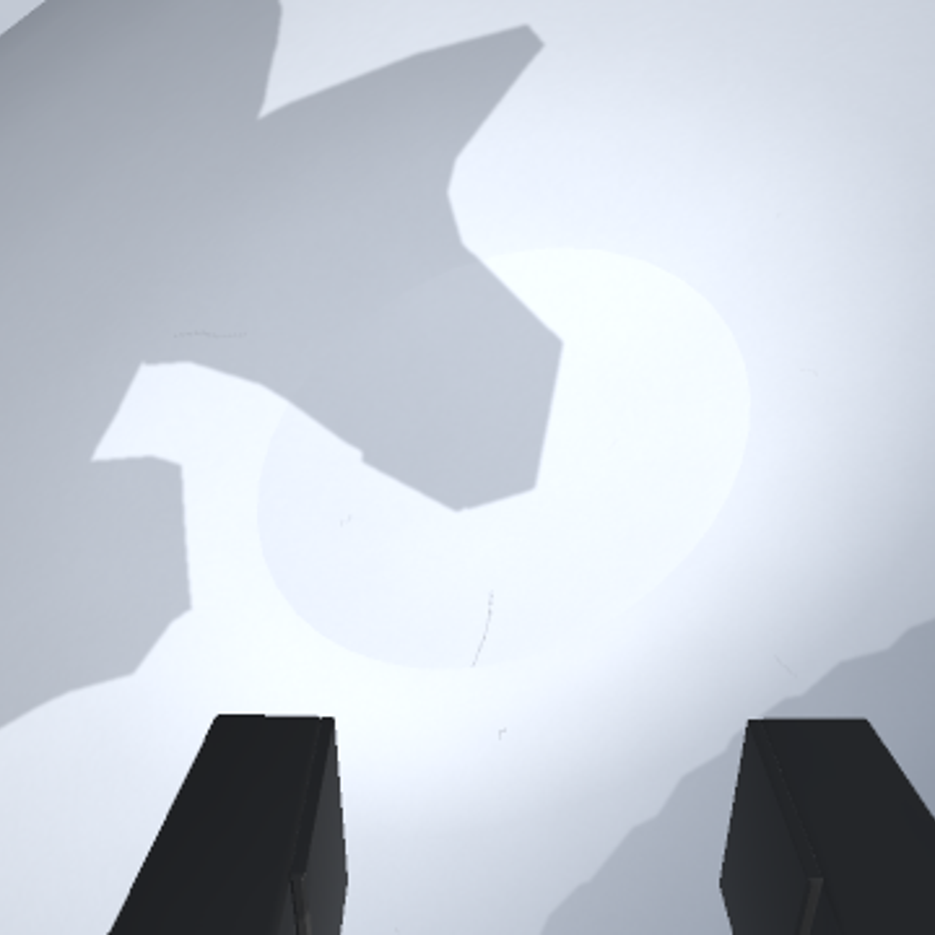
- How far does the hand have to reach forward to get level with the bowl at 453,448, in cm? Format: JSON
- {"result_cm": 2.9}
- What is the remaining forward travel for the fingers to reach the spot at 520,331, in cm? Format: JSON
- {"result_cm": 2.9}
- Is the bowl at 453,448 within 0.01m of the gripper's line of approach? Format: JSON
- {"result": false}
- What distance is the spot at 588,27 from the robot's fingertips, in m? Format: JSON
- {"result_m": 0.063}
